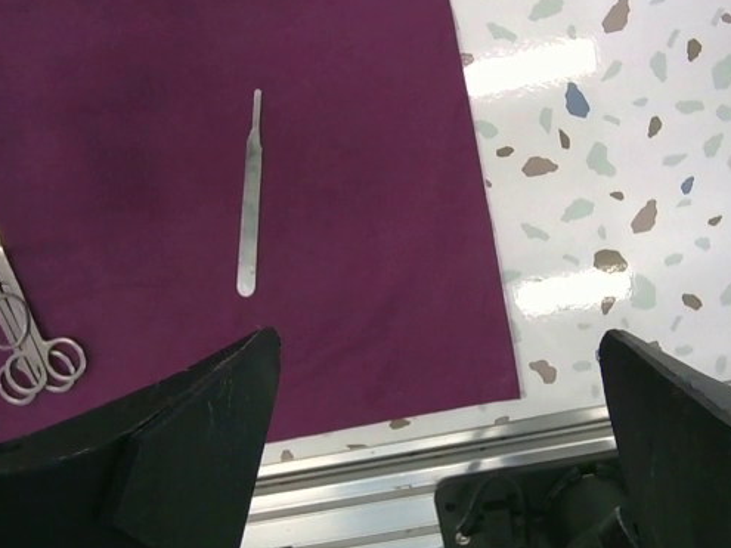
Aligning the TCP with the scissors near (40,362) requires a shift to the left.
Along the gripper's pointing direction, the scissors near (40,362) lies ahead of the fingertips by 113 mm.
